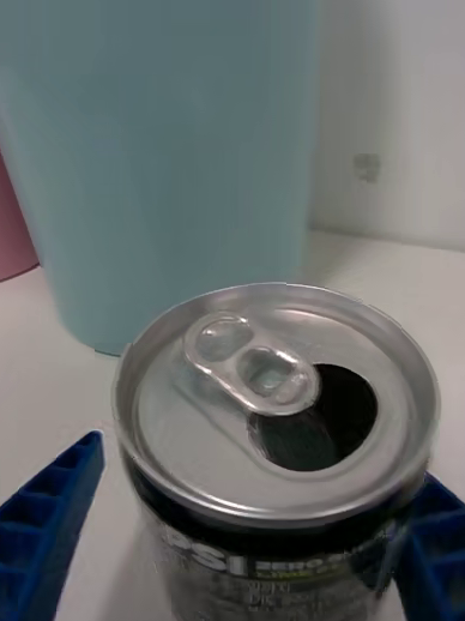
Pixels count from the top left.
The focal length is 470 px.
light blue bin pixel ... column 157, row 102
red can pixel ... Not in view
